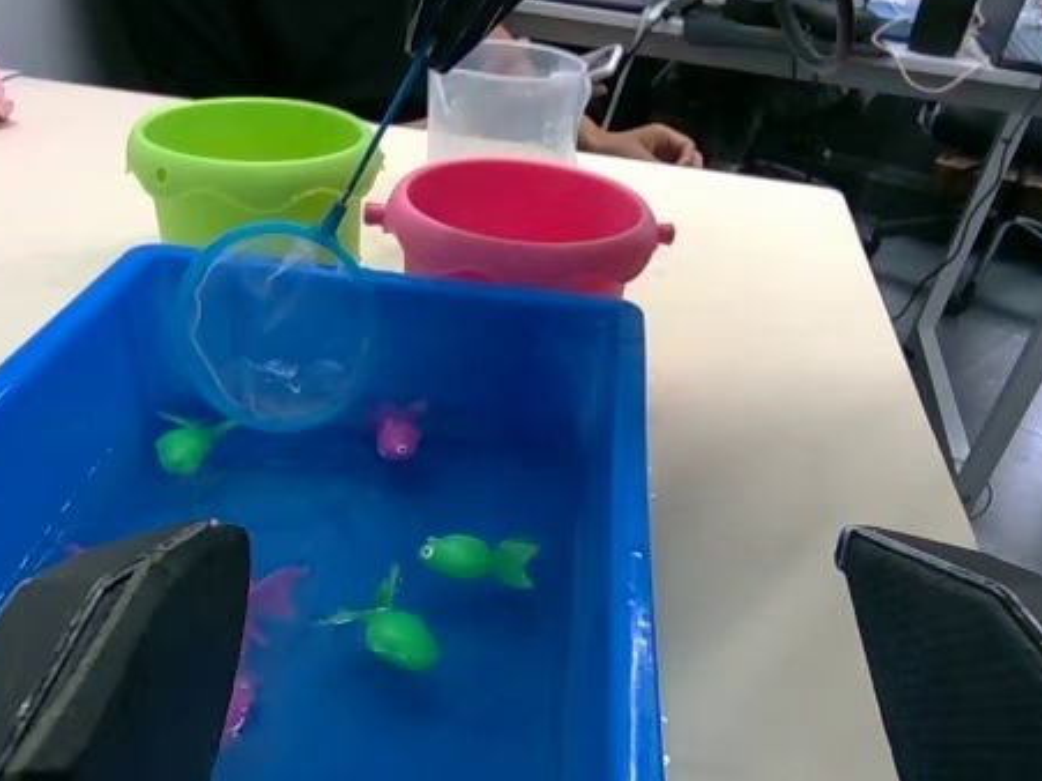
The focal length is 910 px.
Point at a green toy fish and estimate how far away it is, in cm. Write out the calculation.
Pixel: (458, 555)
Edge pixels: (421, 549), (524, 564)
Size in pixels = sqrt((524 - 421)^2 + (564 - 549)^2) = 104 px
True size: about 3.3 cm
Distance from the camera = focal length * true size / size in pixels = 910 * 3.3 / 104 = 28.9 cm
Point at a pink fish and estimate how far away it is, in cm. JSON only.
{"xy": [396, 421], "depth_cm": 33.3}
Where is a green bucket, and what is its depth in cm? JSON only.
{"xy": [202, 186], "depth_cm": 35.4}
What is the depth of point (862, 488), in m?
0.380
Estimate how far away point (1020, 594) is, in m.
0.070
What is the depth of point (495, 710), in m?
0.242
